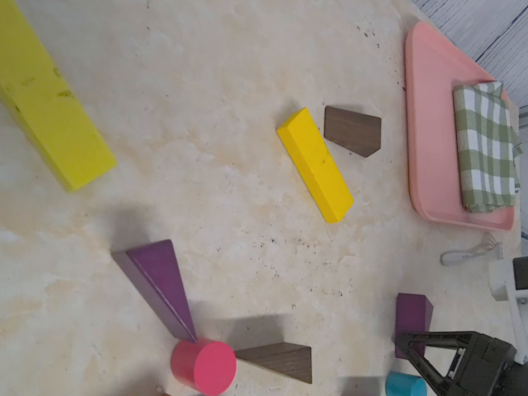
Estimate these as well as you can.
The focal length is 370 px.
Splitting the photo down the middle, which half would be safe to throw away if the long yellow bar is needed, left or right? right
Suppose the image is mirrored across its vertical midline. Is the long yellow bar then right or left of centre? right
